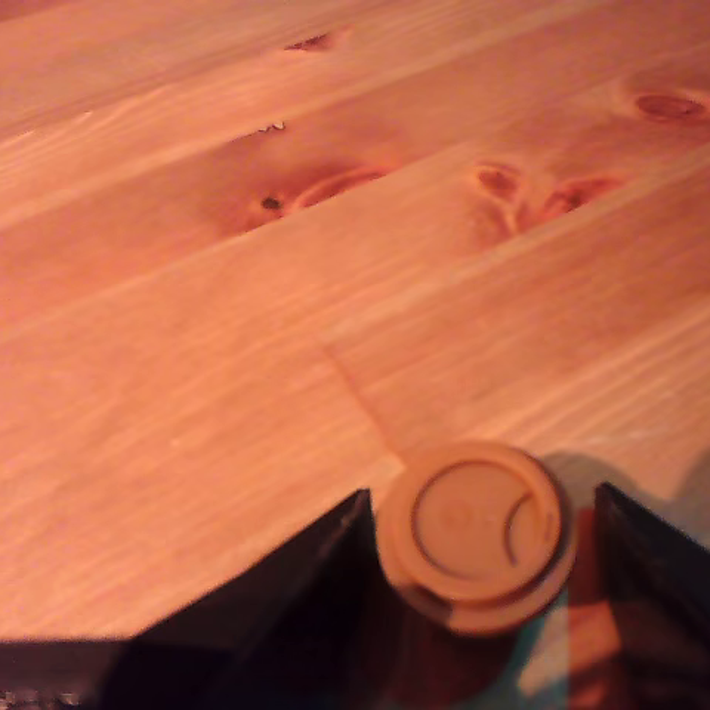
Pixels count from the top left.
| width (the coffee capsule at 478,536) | 31 mm |
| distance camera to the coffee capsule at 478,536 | 102 mm |
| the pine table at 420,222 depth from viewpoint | 193 mm |
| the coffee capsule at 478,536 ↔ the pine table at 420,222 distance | 114 mm |
